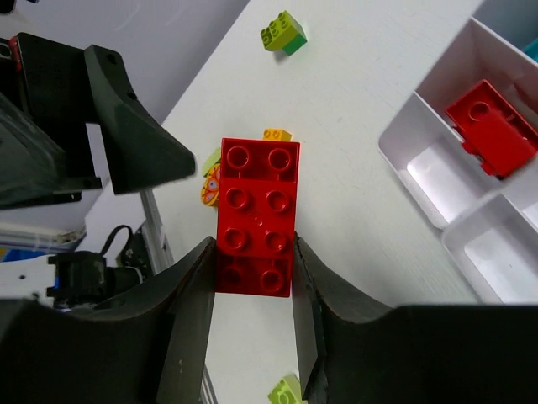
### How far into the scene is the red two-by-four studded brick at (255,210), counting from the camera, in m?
0.131 m

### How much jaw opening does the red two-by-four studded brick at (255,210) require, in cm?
3.1 cm

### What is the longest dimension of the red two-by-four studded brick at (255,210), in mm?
61 mm

